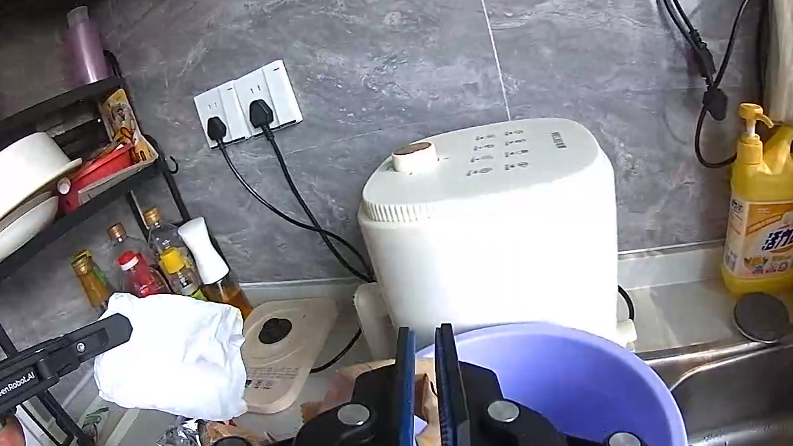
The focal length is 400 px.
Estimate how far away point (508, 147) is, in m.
0.312
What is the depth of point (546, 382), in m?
0.252
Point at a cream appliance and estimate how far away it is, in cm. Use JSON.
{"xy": [483, 237], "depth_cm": 24.4}
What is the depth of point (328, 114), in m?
0.478
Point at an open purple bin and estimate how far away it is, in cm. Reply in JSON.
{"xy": [612, 360], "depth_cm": 20.8}
